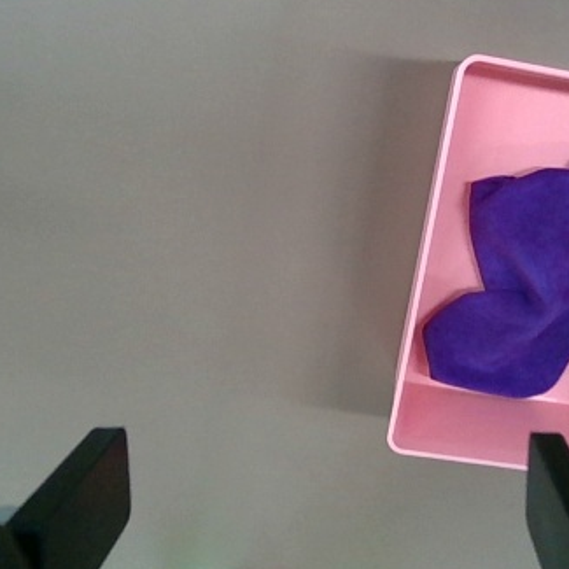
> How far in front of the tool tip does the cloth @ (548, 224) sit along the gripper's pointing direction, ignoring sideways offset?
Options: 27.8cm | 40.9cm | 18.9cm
40.9cm
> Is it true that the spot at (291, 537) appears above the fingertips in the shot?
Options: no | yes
no
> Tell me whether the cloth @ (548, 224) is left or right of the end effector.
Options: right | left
right
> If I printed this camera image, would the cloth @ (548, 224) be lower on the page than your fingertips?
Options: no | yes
no
